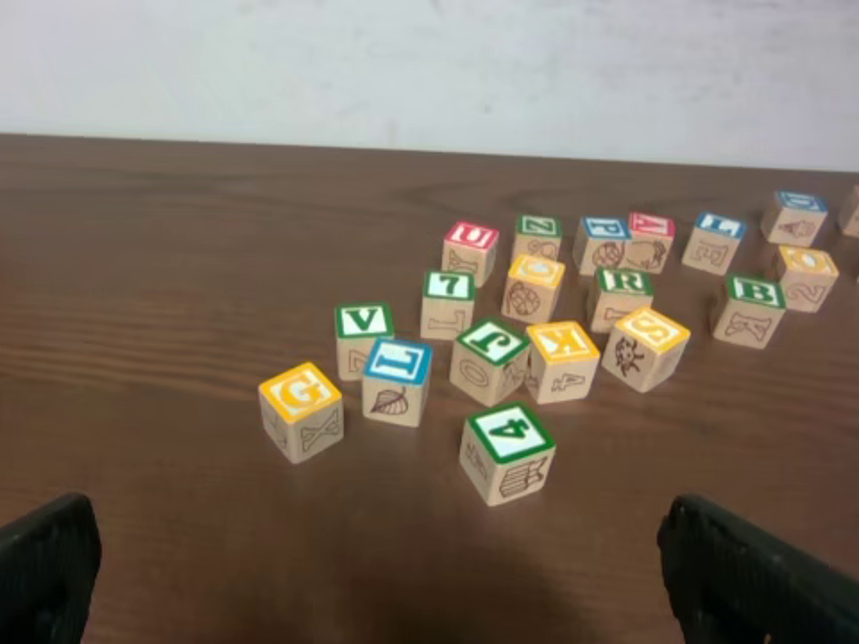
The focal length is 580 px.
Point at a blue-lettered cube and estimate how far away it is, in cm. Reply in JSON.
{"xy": [396, 376], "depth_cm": 28.3}
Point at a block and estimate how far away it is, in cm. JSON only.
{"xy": [507, 448], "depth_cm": 24.9}
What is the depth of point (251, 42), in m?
0.54
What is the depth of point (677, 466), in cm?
27.9
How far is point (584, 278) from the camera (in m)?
0.40
